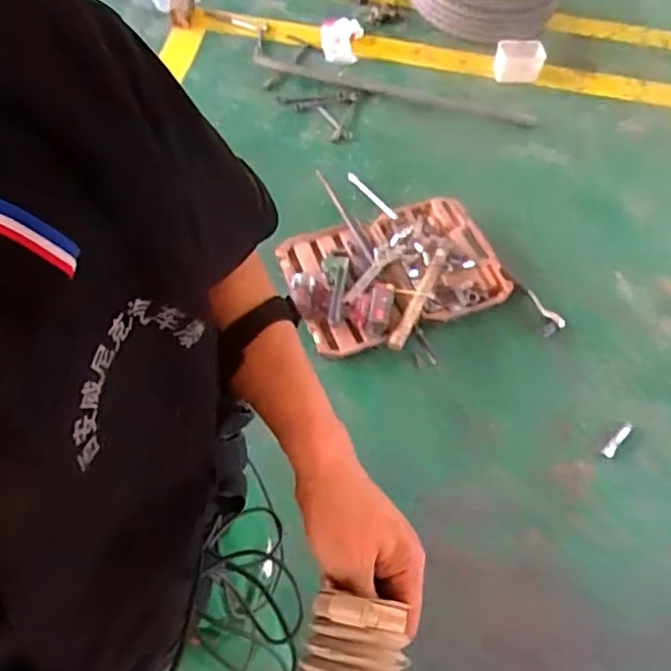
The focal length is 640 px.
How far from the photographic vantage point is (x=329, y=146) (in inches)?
76.72

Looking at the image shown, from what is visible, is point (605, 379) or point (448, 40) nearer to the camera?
point (605, 379)

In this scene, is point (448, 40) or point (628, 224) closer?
point (628, 224)

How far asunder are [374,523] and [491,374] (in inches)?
51.03

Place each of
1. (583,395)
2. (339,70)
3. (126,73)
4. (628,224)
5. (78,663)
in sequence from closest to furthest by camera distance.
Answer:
(126,73), (78,663), (583,395), (628,224), (339,70)

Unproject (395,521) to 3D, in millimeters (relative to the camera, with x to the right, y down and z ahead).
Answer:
(38, 119, 411)

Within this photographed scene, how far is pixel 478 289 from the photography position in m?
1.705

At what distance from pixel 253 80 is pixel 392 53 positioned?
482 millimetres

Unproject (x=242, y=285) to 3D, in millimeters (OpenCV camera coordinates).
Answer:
(-67, -36, 457)

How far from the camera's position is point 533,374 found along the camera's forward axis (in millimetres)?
1642

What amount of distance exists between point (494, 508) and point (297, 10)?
172.3 centimetres

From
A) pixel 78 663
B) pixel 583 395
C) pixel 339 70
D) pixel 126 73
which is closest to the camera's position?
pixel 126 73

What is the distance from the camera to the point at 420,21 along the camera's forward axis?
7.215 feet

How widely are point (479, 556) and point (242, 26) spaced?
5.937 feet

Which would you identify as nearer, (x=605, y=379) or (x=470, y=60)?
(x=605, y=379)

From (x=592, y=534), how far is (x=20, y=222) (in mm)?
1508

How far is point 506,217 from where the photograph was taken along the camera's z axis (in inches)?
73.32

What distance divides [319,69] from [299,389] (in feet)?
6.154

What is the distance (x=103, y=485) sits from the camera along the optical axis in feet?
1.117

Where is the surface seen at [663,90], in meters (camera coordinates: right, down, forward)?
(1.091, -0.816, 2.132)

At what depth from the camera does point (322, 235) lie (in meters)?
1.774

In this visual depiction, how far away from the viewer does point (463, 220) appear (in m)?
1.795

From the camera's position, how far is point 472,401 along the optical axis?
1.597 metres
